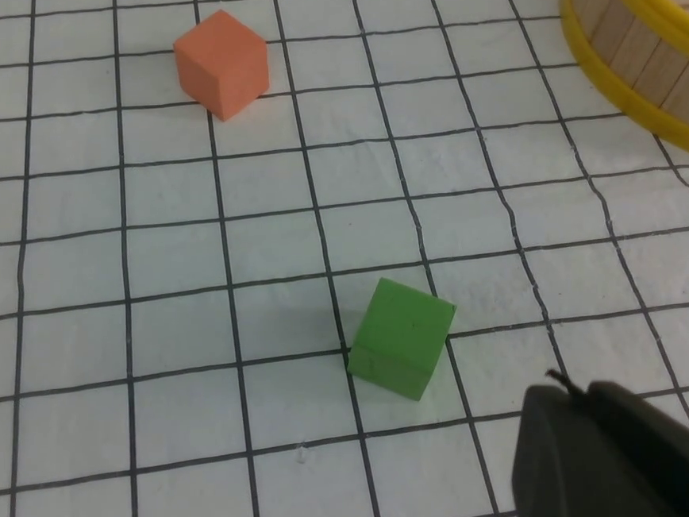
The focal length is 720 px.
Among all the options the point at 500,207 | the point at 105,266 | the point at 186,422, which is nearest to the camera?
the point at 186,422

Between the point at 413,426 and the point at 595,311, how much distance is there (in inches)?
4.16

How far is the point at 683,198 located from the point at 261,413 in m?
0.24

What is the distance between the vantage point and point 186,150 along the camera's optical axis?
1.230 ft

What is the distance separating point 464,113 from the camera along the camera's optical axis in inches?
15.85

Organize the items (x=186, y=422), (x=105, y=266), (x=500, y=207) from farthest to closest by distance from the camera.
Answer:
(x=500, y=207), (x=105, y=266), (x=186, y=422)

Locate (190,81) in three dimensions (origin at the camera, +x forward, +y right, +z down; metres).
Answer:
(0.380, -0.082, -0.095)

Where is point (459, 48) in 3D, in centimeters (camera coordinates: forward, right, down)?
(42.7, 6.7, -12.3)

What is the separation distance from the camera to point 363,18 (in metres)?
0.43

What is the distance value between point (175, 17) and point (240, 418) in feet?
0.82

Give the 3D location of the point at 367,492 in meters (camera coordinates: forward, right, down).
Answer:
(0.295, 0.009, 0.096)

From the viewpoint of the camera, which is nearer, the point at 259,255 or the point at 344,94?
the point at 259,255

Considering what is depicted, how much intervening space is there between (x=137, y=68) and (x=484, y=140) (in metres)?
0.20

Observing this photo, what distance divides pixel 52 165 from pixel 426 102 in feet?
0.67

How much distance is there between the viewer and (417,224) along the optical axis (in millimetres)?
363

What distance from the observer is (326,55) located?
41.7cm

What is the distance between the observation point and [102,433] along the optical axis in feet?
0.97

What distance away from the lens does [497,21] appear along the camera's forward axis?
44.1 cm

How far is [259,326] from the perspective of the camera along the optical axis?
0.33 metres

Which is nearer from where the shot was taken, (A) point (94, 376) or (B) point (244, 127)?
(A) point (94, 376)

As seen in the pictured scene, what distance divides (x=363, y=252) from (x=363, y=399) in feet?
0.24

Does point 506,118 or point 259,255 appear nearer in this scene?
point 259,255

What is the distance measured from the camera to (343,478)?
29.7cm
